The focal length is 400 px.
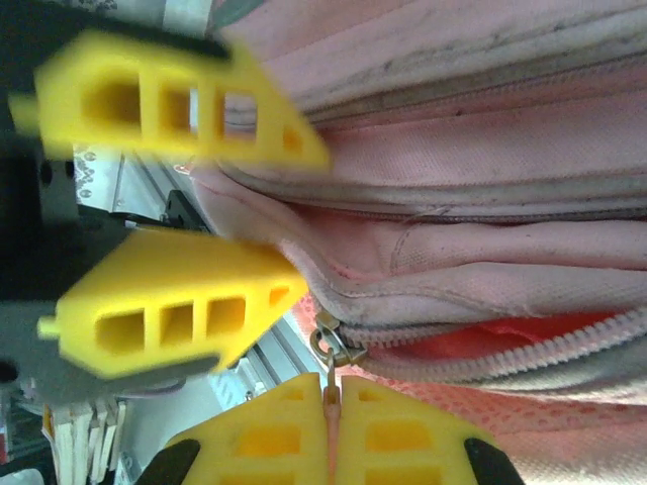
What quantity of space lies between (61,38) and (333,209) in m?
0.076

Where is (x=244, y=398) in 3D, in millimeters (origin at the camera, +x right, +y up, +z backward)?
(-66, -126, -328)

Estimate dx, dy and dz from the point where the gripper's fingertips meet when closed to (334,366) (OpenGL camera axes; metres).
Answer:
(0.002, 0.008, 0.003)

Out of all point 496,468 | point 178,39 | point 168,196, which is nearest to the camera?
point 496,468

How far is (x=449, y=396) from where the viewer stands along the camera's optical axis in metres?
0.098

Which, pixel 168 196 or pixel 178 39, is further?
pixel 168 196

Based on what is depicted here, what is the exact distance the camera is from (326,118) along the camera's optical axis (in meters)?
0.121

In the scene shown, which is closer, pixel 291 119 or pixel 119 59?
pixel 119 59

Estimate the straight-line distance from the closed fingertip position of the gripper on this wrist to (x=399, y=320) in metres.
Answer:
0.026

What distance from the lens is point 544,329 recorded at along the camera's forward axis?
0.246ft

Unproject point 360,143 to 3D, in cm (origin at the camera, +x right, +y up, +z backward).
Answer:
(1.1, 3.0, -11.5)

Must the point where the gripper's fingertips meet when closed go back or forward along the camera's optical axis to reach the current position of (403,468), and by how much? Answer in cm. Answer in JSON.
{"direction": "back", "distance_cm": 3.5}

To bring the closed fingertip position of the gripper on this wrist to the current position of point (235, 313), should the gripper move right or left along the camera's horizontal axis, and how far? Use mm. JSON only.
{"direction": "left", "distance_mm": 24}

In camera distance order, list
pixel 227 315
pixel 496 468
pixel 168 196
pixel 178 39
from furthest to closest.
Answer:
1. pixel 168 196
2. pixel 227 315
3. pixel 178 39
4. pixel 496 468

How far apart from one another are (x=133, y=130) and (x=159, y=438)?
0.512 metres

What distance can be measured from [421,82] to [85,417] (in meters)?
0.606

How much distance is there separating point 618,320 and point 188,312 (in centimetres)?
9.0

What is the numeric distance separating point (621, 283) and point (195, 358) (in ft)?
0.298

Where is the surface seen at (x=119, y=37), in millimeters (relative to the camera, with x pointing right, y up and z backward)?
(-37, 38, -71)

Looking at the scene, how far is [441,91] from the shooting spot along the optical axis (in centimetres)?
9.4

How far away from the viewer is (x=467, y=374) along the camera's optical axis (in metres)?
0.079

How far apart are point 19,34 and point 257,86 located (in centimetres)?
4.2

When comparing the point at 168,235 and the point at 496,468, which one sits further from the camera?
the point at 168,235

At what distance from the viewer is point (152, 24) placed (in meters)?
0.074

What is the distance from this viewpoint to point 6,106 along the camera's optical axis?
67mm

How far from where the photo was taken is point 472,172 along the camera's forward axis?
0.089 meters

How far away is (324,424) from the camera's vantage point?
2.72 inches
